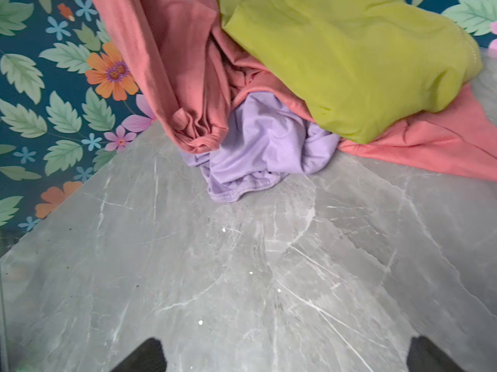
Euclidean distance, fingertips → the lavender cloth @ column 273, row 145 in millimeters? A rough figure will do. Approx. 256 mm.
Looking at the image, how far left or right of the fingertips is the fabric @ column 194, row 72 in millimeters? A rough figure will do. Left by 97 mm.
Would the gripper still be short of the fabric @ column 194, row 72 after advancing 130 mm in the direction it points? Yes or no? Yes.
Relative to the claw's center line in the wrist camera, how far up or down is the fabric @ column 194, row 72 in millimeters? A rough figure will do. Up by 78 mm.
